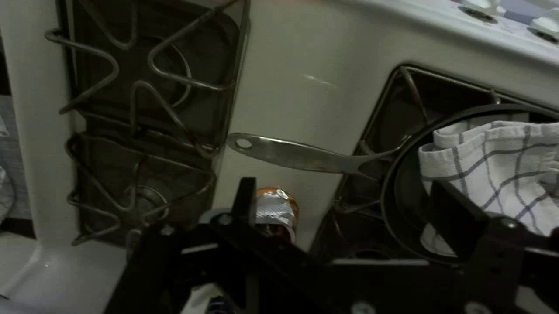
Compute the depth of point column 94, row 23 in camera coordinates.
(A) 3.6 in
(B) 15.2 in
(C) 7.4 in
(B)
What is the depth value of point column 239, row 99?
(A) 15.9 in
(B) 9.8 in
(A)
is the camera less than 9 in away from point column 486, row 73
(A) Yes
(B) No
(B)
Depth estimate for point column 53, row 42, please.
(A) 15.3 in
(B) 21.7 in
(A)
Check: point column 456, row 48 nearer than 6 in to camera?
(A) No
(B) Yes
(A)
